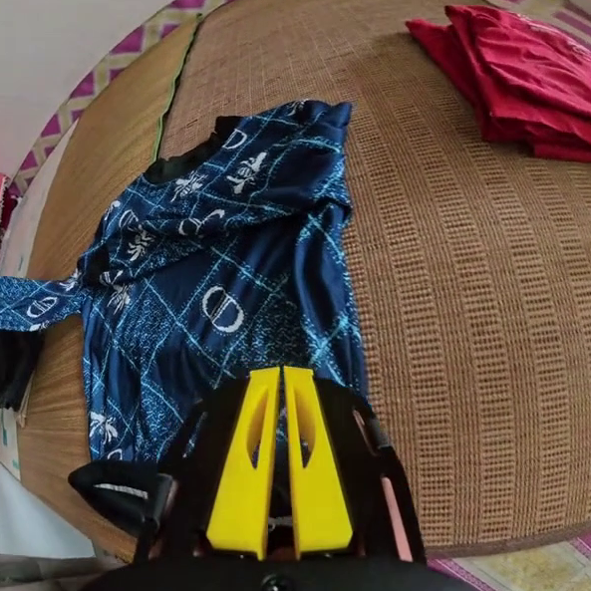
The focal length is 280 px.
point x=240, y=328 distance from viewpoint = 33.0 centimetres.
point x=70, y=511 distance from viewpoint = 40.3 centimetres.
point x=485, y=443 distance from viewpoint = 20.4 centimetres.
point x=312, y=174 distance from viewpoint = 32.7 centimetres.
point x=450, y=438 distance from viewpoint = 21.9 centimetres.
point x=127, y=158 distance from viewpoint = 64.4 centimetres.
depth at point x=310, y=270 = 30.0 centimetres.
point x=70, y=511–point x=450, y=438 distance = 81.8 centimetres.
